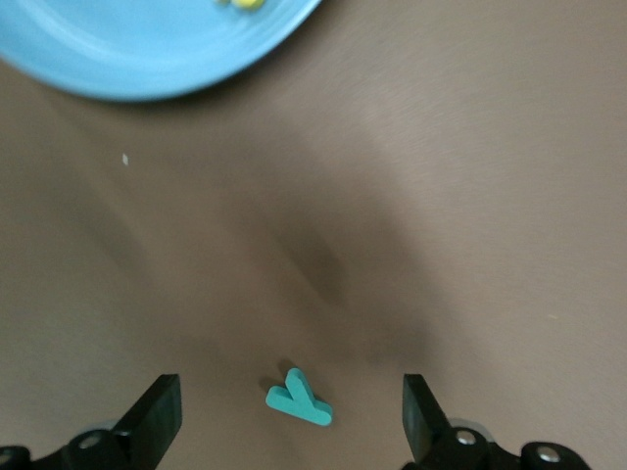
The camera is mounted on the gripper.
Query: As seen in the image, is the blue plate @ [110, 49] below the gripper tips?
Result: no
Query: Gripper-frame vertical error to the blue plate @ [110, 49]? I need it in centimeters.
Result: up 14.2 cm
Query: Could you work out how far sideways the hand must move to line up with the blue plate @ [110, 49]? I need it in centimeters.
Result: left 7.7 cm
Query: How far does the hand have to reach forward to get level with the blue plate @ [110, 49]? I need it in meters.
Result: 0.007 m
